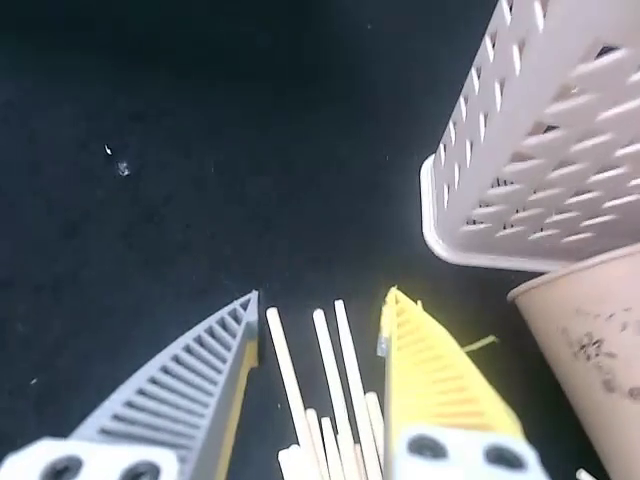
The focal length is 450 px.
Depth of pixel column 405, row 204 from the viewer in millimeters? 251
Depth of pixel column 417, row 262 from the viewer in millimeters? 234
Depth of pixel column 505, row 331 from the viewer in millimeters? 220
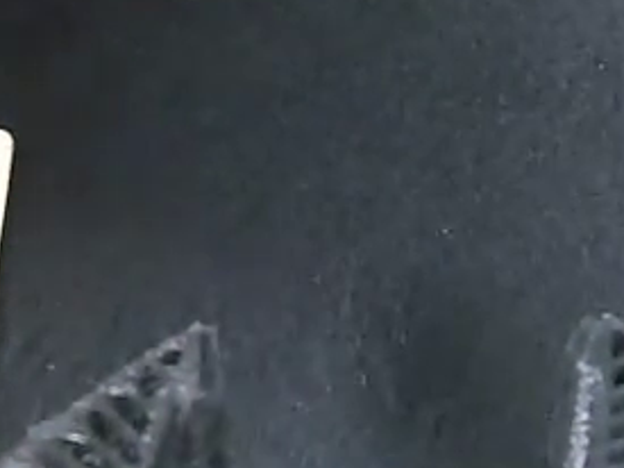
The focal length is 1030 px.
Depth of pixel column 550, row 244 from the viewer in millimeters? 175
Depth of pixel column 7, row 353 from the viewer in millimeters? 168
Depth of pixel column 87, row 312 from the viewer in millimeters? 170
